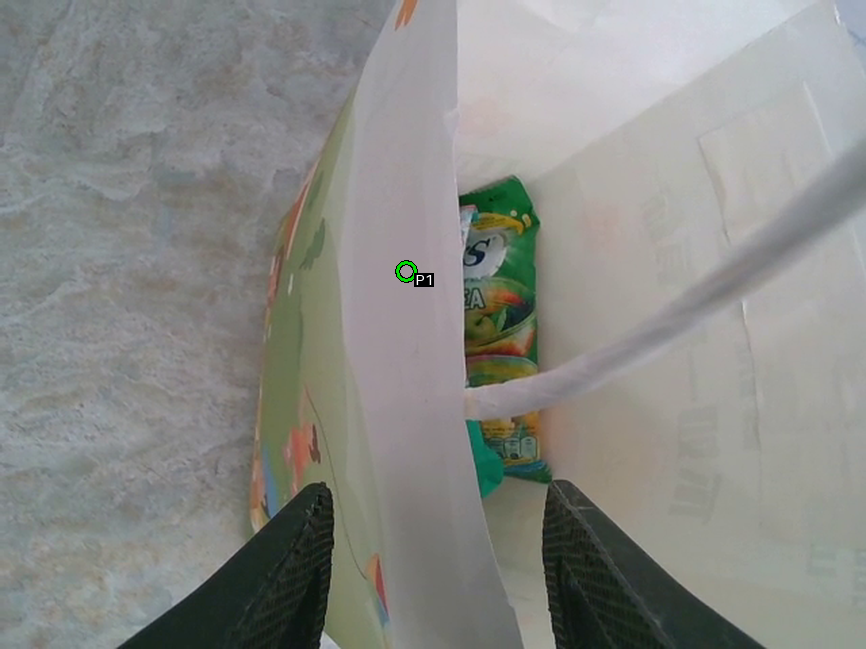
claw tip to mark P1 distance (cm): 4.3
